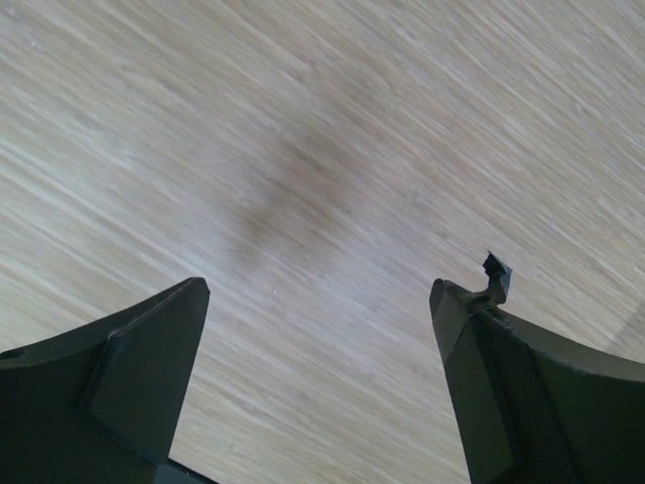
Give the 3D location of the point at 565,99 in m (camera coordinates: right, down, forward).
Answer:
(0.165, -0.097, 0.266)

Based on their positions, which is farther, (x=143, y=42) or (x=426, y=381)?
(x=426, y=381)

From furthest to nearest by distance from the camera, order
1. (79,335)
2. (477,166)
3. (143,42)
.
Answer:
(477,166) → (143,42) → (79,335)

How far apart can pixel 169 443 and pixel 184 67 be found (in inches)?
8.36

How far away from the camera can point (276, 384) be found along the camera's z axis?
11.09 inches

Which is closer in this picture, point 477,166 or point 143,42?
point 143,42

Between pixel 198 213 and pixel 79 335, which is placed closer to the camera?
pixel 79 335

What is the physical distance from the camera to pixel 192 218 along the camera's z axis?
0.844 ft

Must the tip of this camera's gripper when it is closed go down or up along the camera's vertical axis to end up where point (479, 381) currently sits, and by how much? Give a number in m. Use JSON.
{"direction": "down", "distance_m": 0.020}

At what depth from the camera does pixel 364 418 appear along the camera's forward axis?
292 millimetres

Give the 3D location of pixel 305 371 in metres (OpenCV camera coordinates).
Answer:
(-0.013, 0.093, 0.282)

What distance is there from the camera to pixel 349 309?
0.909 feet

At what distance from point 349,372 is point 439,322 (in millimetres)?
160

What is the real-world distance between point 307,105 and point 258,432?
23.2 cm

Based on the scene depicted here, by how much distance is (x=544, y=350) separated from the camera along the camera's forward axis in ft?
0.27

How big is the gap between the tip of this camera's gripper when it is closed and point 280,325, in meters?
0.13

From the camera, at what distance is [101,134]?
0.799 feet

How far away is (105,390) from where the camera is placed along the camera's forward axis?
0.269ft

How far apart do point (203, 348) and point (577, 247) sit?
0.911ft

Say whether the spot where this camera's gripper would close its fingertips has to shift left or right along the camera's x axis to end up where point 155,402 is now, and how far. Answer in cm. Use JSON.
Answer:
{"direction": "left", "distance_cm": 4.3}

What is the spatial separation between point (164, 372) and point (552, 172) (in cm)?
27.5

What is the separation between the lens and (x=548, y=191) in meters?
0.28

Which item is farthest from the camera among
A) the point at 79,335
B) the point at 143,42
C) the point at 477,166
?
the point at 477,166

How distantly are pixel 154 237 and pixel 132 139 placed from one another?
0.206 ft

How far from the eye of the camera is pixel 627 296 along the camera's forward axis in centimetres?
29.4

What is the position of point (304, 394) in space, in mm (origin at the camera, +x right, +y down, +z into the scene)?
(-14, 111, 285)

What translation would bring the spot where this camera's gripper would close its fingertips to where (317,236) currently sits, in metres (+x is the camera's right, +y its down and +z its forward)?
(-0.001, -0.021, 0.117)
